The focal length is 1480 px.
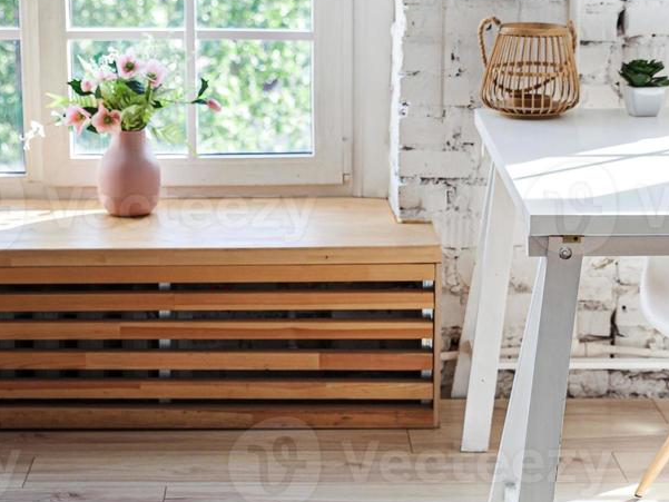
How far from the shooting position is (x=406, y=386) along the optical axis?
335 centimetres

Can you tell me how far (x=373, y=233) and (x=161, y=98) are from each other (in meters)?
0.59

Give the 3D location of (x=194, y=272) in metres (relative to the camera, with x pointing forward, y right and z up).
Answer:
(3.29, -0.31, -0.05)

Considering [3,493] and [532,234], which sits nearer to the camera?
[532,234]

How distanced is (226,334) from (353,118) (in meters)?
0.71

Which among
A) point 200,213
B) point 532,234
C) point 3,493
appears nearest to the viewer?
point 532,234

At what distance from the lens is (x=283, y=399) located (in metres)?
3.38

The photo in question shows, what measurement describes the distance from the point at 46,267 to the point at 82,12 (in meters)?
0.72

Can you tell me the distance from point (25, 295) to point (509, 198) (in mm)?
1104

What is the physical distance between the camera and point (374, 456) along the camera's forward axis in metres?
3.23

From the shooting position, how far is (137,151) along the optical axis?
351cm

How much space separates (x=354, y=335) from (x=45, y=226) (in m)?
0.77

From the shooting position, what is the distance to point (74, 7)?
3642mm

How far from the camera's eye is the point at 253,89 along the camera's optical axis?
12.1 ft

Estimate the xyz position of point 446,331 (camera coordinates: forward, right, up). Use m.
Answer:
(3.58, 0.27, -0.19)

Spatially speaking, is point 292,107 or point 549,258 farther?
point 292,107

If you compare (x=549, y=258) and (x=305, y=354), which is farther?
(x=305, y=354)

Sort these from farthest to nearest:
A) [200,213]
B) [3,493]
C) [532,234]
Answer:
1. [200,213]
2. [3,493]
3. [532,234]

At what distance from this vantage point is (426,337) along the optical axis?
3348mm

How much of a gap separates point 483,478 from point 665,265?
1.92ft

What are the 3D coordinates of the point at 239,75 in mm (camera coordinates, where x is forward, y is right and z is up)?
(3686, -235, 437)

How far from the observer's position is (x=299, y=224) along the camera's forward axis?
3.49 metres

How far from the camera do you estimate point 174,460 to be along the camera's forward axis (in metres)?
3.23
